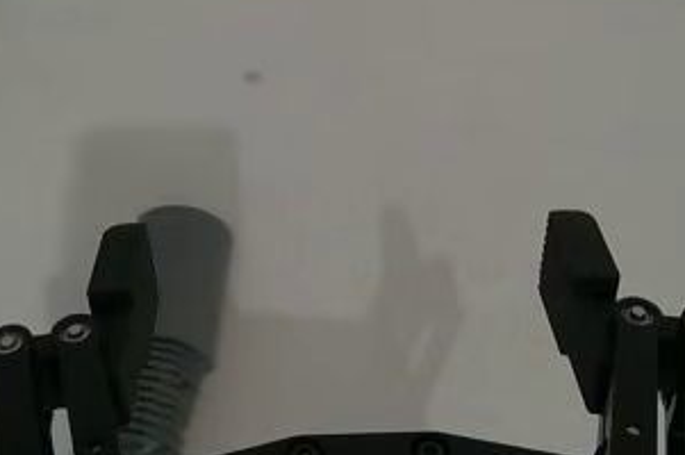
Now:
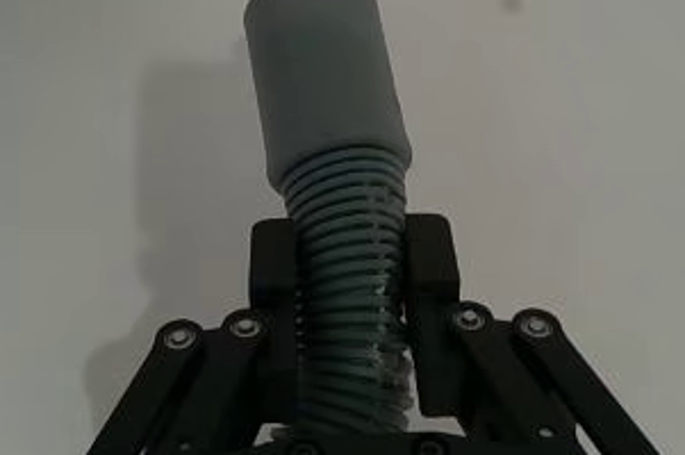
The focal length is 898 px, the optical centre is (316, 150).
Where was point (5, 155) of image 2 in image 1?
out of view
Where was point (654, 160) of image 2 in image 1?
[343, 262]
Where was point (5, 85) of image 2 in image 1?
out of view
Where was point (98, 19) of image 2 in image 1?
out of view
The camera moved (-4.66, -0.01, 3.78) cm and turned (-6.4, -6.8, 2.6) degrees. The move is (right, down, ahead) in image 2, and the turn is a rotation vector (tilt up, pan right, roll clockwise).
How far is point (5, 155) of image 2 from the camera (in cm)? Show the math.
Match in image 1: out of view, so can't triangulate
Depth ≈ 22.5 cm
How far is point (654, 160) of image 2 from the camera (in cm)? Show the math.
Match in image 1: (343, 262)
Lens distortion: small
Corrected for the turn = (343, 262) rotated by (6.4, 6.8, -2.6) degrees = (453, 158)
Shift in x = 453 − 654 = -201 px
Pixels from centre = 453 − 316 = 137 px
Depth = (focal length × move right − pixels from centre × move ahead) / shift = (898 × (-4.66) − 137 × 3.78) / (-201) = (-4184.68 − 517.86) / (-201) = -4702.54 / (-201) = 23.4 cm
